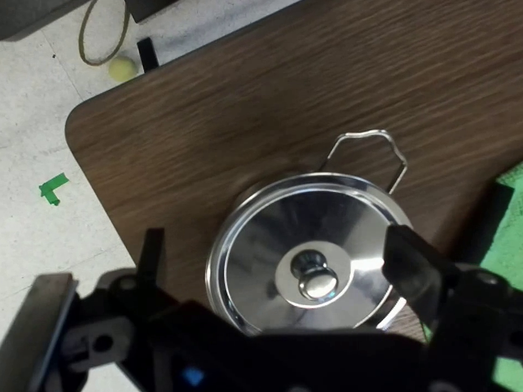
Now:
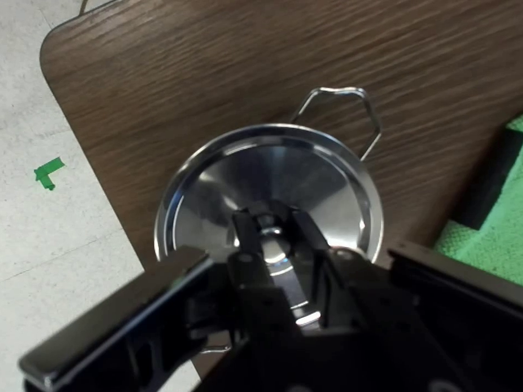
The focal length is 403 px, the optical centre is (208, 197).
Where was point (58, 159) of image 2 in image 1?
[62, 175]
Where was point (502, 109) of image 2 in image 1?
[492, 164]
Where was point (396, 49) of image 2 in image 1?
[393, 114]
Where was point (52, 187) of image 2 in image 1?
[57, 203]
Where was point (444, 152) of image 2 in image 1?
[439, 203]
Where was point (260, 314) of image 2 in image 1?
on the gripper
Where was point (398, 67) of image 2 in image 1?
[396, 129]
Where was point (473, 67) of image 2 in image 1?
[464, 128]
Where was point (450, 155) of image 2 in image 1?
[445, 205]
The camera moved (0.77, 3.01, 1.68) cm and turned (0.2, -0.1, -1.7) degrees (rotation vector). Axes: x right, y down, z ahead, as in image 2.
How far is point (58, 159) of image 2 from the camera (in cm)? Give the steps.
Same point in image 1: (62, 175)
Lens distortion: small
With the camera's turn undone = (62, 175) rotated by (-0.2, 0.1, 1.7) degrees = (64, 172)
Parallax in y = 172 - 159 = 13 px
Pixels from centre = 172 - 197 = -25 px
Depth = (focal length * move down - pixels from centre * move ahead) / parallax = (403 * 3.01 - (-25) * 1.68) / 13 = (1213.03 - (-42)) / 13 = 1255.03 / 13 = 96.5 cm
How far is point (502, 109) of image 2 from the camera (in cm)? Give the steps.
Same point in image 1: (492, 164)
Lens distortion: small
With the camera's turn undone = (492, 164) rotated by (-0.2, 0.1, 1.7) degrees = (494, 174)
Parallax in y = 174 - 109 = 65 px
Pixels from centre = 174 - 197 = -23 px
Depth = (focal length * move down - pixels from centre * move ahead) / parallax = (403 * 3.01 - (-23) * 1.68) / 65 = (1213.03 - (-38.64)) / 65 = 1251.67 / 65 = 19.3 cm
